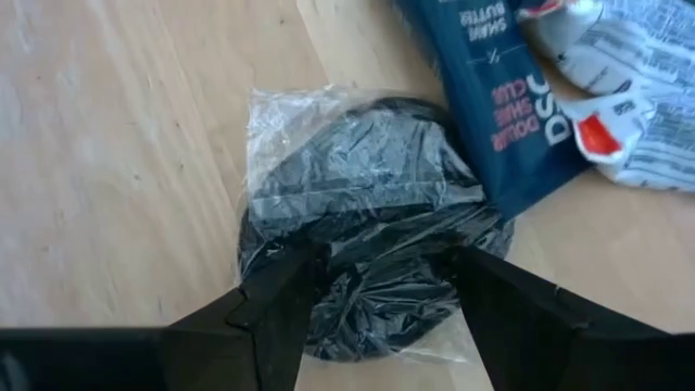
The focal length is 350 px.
**Give the two-axis move, ignoring depth, that centers the gripper on the dark navy sachet at x=508, y=100. Use a full sentence.**
Centering the claw on the dark navy sachet at x=508, y=100 means moving it 0.040 metres to the right and 0.046 metres up.

**Compute the depth of the dark navy sachet at x=508, y=100 in camera coordinates. Use a full sentence.**
Relative to the camera, the dark navy sachet at x=508, y=100 sits at a depth of 0.110 metres.

